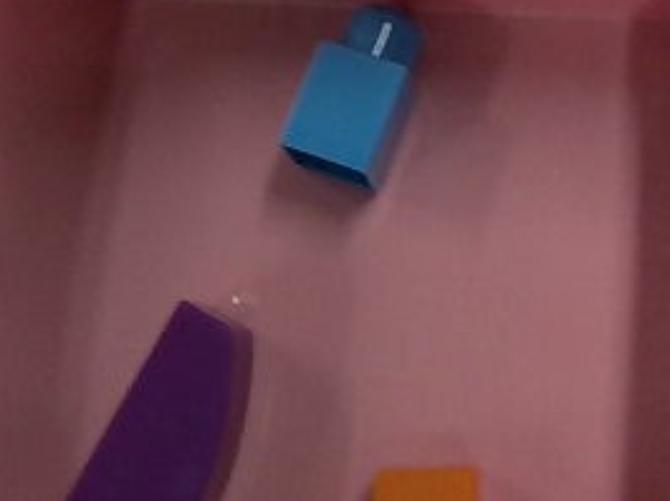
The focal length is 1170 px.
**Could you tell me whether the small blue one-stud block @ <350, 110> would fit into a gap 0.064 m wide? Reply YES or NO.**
YES.

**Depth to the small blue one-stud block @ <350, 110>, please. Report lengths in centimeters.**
37.7 cm.

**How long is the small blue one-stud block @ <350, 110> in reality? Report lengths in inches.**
2.3 in.

